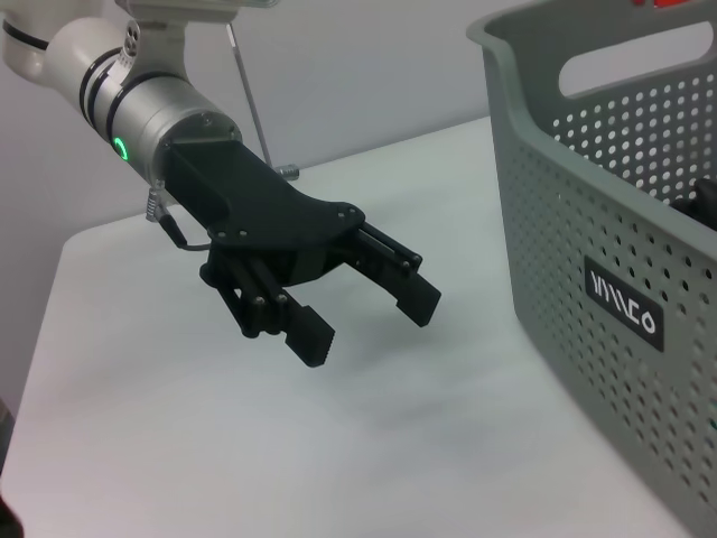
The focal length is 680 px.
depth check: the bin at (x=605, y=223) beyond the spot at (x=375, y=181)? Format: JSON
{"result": false}
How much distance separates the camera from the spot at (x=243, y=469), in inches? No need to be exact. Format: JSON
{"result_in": 16}
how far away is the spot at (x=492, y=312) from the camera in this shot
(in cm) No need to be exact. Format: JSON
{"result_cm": 48}
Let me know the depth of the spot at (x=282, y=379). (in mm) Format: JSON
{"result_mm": 467}
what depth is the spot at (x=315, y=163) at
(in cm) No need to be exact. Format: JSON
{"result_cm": 80}
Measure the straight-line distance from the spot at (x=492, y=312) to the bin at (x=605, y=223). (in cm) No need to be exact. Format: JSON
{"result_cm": 20}
